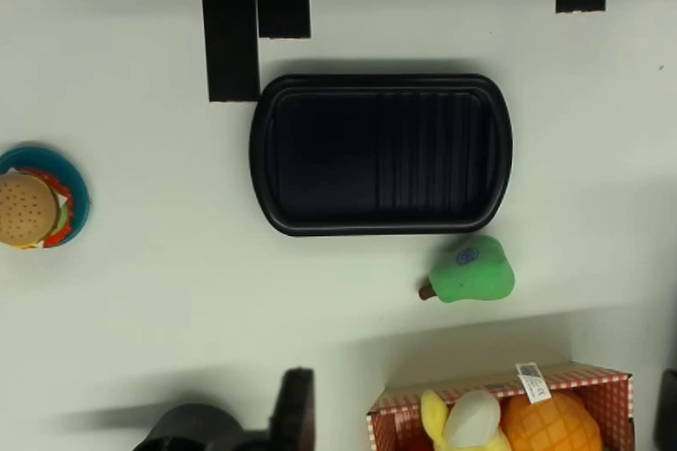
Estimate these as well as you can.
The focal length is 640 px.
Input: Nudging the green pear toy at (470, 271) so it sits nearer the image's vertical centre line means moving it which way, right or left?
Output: left
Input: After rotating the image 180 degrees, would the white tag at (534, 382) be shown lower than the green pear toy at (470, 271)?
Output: no
